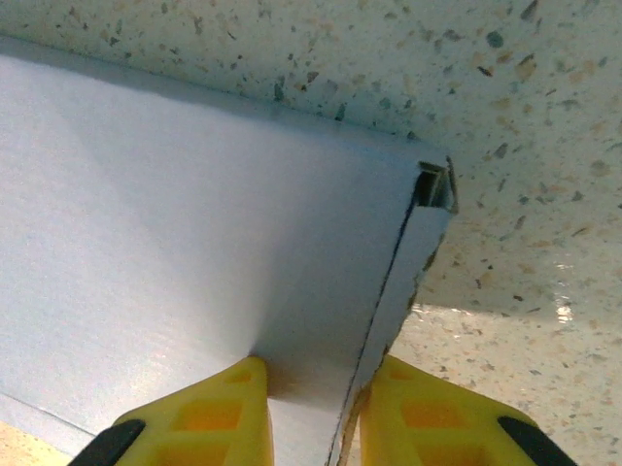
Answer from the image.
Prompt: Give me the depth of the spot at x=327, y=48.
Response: about 0.08 metres

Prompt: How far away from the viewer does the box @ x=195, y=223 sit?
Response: about 0.08 metres

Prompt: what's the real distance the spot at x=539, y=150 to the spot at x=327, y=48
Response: about 0.05 metres

